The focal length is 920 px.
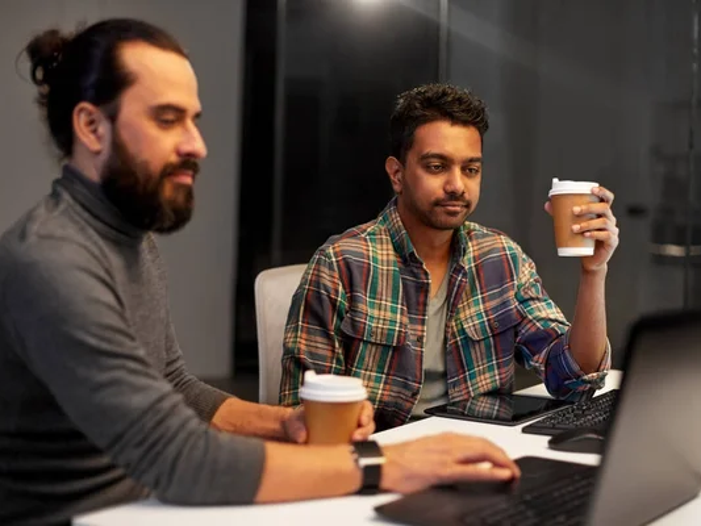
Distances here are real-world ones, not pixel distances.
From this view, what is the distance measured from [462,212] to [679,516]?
1.09m

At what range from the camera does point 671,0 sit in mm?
3809

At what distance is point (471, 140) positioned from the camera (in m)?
2.21

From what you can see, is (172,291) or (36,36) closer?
(36,36)

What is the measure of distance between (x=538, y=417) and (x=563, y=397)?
0.90 feet

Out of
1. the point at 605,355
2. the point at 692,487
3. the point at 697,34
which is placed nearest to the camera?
the point at 692,487

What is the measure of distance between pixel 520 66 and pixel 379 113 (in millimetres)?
687

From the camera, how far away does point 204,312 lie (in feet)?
14.7

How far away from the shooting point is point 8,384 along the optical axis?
1.31 metres

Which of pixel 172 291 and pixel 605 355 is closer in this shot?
pixel 605 355

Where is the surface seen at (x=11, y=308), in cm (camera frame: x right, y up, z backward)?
(-44, -6, -122)

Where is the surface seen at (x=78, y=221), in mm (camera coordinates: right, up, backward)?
(-390, 59, -1329)

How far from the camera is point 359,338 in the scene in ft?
6.74

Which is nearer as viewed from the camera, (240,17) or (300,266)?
(300,266)

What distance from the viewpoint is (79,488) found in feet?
4.44

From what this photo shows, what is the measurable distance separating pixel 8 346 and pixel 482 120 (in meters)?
1.32

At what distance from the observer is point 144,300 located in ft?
4.73

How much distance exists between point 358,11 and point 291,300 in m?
2.52

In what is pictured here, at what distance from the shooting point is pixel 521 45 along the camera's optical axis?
161 inches

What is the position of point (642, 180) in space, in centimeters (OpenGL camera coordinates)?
(124, 35, -390)

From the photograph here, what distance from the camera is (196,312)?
444 centimetres

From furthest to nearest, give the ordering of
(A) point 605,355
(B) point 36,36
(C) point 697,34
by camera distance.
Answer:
(C) point 697,34
(A) point 605,355
(B) point 36,36

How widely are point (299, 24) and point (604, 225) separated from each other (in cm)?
298
